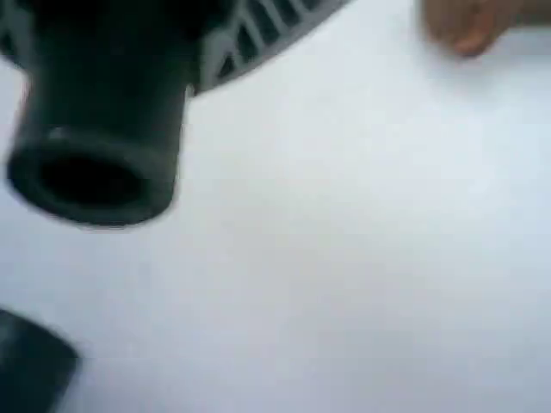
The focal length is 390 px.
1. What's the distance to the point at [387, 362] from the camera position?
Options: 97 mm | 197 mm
197 mm
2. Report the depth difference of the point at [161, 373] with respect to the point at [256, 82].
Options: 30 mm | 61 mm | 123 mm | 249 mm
61 mm
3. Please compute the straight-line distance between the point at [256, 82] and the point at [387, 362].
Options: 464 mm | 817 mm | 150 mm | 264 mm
150 mm
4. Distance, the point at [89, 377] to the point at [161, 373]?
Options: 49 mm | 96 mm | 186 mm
49 mm
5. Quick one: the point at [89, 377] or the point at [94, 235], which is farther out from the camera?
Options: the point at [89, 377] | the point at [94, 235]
the point at [89, 377]
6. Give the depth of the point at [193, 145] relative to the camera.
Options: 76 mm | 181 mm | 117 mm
181 mm
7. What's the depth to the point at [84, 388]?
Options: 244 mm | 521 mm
244 mm
